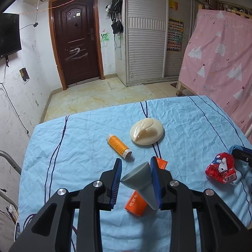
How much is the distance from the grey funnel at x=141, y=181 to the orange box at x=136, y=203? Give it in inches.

2.3

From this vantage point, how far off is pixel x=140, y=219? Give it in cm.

12.6

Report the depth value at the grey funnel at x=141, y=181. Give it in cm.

9.4

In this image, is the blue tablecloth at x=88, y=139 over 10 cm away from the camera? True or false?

True

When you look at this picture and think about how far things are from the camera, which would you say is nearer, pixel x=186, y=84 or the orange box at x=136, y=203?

orange box at x=136, y=203

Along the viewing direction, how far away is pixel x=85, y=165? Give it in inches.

7.7

